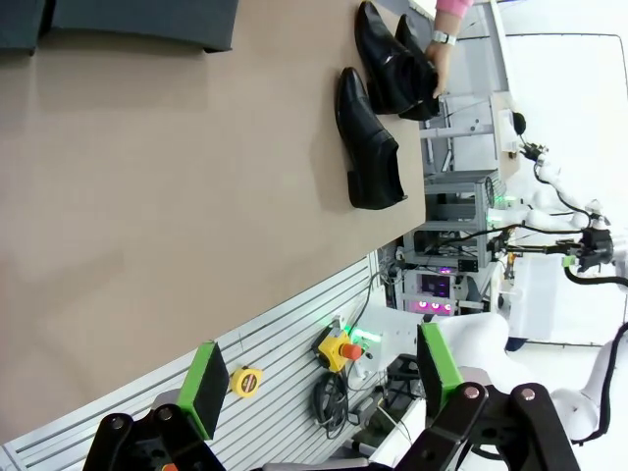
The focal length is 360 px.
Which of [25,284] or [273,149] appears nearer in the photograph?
[25,284]

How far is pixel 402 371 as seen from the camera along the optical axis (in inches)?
111.40

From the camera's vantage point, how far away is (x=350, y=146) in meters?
0.638

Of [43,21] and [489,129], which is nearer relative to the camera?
[43,21]

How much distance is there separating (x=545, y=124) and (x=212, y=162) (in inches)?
142.40

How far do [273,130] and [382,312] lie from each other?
0.602 meters

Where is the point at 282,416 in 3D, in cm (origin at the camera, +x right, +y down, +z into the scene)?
(-7.7, 40.3, 75.5)

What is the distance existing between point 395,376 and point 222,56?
287.6cm

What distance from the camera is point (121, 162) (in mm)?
338

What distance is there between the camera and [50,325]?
28.0 centimetres

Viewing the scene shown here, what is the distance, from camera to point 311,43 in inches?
22.24

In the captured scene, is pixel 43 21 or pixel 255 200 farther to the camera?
pixel 255 200

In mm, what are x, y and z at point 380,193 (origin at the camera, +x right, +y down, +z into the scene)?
(116, -86, 633)

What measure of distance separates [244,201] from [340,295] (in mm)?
497

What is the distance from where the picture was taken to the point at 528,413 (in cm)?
8.3

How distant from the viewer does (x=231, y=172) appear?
17.99 inches

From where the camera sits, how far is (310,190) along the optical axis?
1.921 ft
